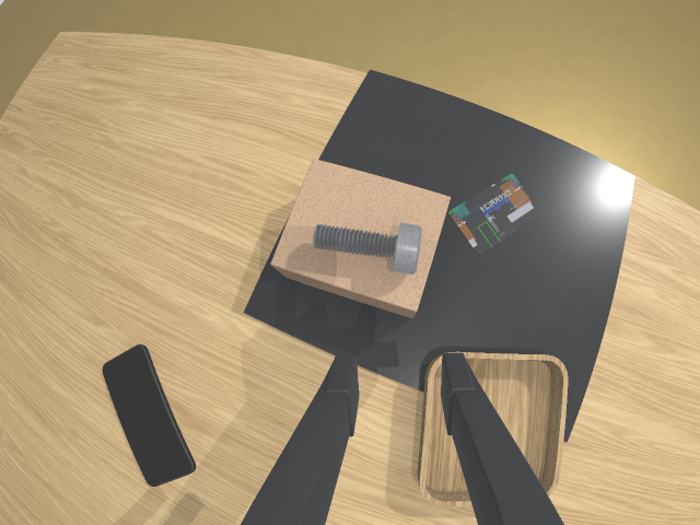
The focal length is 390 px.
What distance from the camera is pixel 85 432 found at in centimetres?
36.1

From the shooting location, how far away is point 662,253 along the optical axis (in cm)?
34.3

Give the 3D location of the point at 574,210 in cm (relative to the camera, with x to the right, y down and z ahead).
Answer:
(23.7, -5.6, 36.4)

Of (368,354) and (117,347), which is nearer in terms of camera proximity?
(368,354)

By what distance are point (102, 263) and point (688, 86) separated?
2243 millimetres

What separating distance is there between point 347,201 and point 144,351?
0.262 m

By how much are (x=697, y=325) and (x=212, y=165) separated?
0.592 meters

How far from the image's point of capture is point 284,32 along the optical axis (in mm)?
1459

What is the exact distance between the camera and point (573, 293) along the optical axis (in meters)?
0.344

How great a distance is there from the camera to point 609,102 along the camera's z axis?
1242 mm

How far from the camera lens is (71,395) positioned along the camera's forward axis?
373 millimetres

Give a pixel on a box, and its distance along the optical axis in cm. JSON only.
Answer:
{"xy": [365, 211], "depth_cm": 32.5}

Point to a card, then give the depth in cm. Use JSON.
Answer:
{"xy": [494, 213], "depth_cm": 37.1}

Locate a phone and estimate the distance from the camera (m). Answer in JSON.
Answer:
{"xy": [147, 417], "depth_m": 0.351}

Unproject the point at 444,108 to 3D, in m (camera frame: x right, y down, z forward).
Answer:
(0.104, -0.173, 0.406)

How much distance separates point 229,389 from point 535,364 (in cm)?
29.6

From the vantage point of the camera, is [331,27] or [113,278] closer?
[113,278]

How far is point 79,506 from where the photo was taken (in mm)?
339

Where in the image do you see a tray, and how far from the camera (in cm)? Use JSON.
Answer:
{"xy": [520, 407], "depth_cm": 32.2}

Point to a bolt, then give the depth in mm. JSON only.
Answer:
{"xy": [374, 244], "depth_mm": 292}

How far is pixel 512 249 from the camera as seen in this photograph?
1.186 ft
